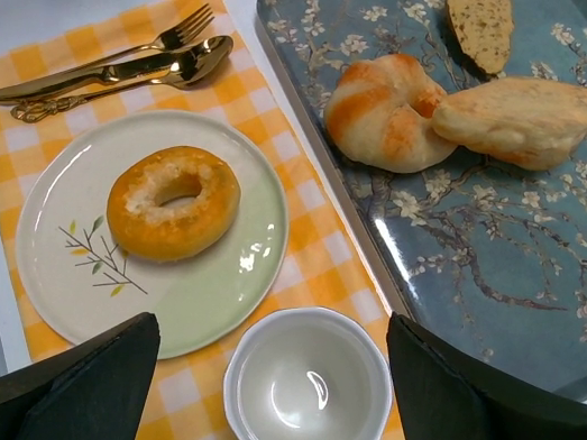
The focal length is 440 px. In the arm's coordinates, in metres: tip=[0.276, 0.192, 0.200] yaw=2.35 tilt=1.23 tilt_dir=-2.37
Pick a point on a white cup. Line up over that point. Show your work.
White cup: at (306, 382)
Going straight down, the gripper lands at: (276, 376)
Gap right in the image: about 0.021 m
Gap up in the image: about -0.002 m
Image right, in the arm's axes = (cos(yaw), sin(yaw)) = (cos(2.35), sin(2.35)) = (-0.703, 0.711)
Image up, in the arm's axes = (-sin(yaw), cos(yaw)) = (-0.711, -0.703)
Move = gap right * image right + gap up * image up = 0.021 * (-0.703, 0.711) + (-0.002) * (-0.711, -0.703) = (-0.013, 0.016) m
New position = tip + move = (0.276, 0.192) + (-0.013, 0.016) = (0.263, 0.208) m
Distance to move = sqrt((-0.013)^2 + 0.016^2) = 0.021 m
Lined up before moving (within 0.02 m)? 0.021 >= 0.02, so no
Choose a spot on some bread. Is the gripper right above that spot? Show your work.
Bread: at (529, 122)
Going straight down, the gripper lands at: (276, 376)
Gap right in the image: about 0.179 m
Gap up in the image: about 0.177 m
Image right, in the arm's axes = (cos(yaw), sin(yaw)) = (cos(2.35), sin(2.35)) = (-0.703, 0.711)
Image up, in the arm's axes = (-sin(yaw), cos(yaw)) = (-0.711, -0.703)
Move = gap right * image right + gap up * image up = 0.179 * (-0.703, 0.711) + 0.177 * (-0.711, -0.703) = (-0.252, 0.003) m
New position = tip + move = (0.276, 0.192) + (-0.252, 0.003) = (0.024, 0.195) m
Distance to move = sqrt((-0.252)^2 + 0.003^2) = 0.252 m
Lined up (within 0.02 m)? 0.252 >= 0.02, so no
